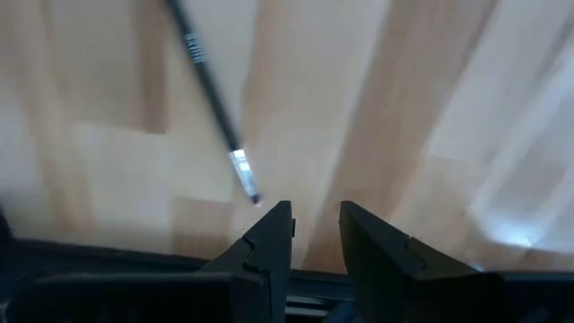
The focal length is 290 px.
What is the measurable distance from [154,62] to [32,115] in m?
0.07

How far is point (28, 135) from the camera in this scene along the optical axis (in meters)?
0.15

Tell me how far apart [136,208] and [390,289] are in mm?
157

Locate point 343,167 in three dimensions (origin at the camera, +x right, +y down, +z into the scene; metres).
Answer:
(0.028, 0.003, 0.160)

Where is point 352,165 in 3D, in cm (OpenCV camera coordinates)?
(3.3, 0.2, 15.9)

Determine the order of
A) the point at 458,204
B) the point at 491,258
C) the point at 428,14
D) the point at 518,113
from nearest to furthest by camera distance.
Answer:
the point at 428,14 → the point at 518,113 → the point at 458,204 → the point at 491,258

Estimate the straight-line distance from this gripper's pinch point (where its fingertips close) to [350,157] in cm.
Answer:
5.6

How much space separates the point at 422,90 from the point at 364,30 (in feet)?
0.13

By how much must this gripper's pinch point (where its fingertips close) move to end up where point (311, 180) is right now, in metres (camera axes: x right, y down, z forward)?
(0.000, -0.008, 0.055)

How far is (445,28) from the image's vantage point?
0.12m

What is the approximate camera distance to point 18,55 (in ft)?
0.41

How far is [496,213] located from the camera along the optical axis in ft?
0.59

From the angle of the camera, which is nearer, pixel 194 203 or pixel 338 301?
pixel 194 203

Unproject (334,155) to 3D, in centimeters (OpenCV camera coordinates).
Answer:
(2.2, -0.4, 15.6)

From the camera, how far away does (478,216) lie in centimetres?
18.1

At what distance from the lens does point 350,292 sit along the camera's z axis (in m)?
0.20

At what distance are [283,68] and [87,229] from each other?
0.16 meters

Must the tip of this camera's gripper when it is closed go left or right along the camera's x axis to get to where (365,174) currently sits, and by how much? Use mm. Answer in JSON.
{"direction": "right", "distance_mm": 30}

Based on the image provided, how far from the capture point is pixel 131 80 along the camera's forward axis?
0.13 m

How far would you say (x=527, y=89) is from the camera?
0.455ft

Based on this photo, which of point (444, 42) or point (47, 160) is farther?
point (47, 160)

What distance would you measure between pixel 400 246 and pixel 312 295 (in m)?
0.14

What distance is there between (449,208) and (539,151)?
5.5 centimetres

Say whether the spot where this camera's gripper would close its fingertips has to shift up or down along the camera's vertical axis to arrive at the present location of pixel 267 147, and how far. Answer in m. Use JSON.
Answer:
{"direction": "up", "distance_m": 0.026}

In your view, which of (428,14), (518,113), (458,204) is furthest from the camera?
(458,204)

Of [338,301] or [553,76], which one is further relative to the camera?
[338,301]

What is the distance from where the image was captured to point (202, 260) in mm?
193
